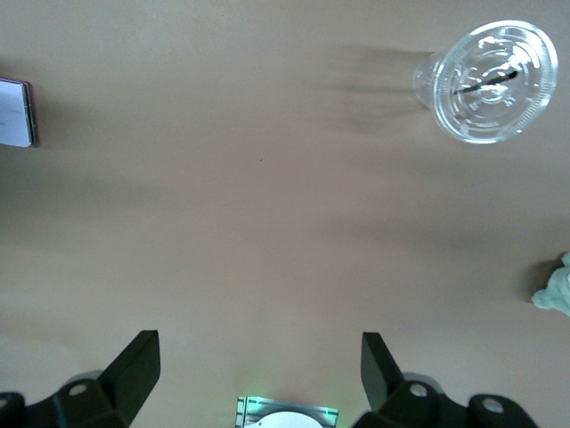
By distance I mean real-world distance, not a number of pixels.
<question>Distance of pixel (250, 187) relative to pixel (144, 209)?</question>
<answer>16.6 cm</answer>
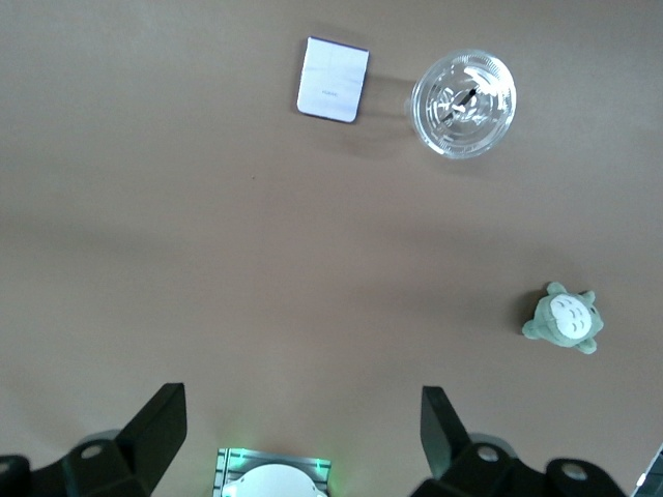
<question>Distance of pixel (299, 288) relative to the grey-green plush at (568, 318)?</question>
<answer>37.8 cm</answer>
